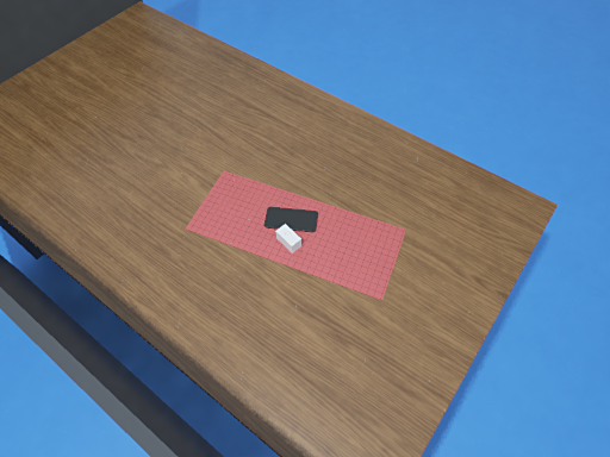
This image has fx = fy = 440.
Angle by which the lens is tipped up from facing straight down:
33°
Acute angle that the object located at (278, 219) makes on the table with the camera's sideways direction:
7°
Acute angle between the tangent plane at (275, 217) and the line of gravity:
90°
